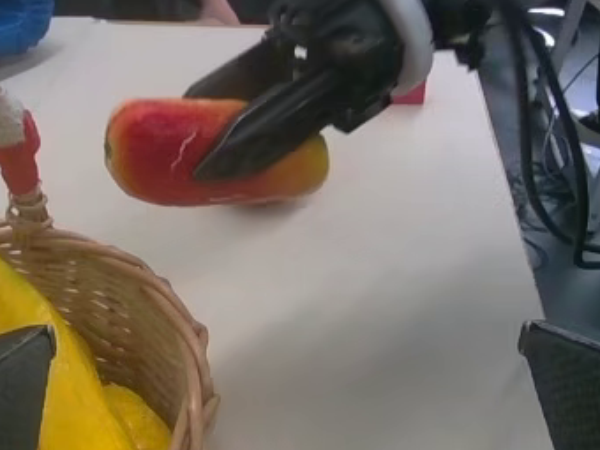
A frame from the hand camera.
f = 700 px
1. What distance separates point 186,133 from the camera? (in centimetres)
I'd estimate 28.3 cm.
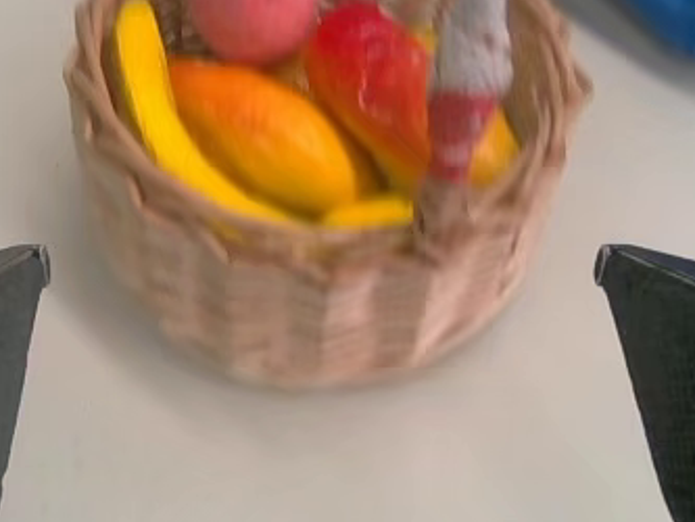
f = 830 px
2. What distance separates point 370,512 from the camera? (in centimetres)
I'd estimate 27.4 cm.
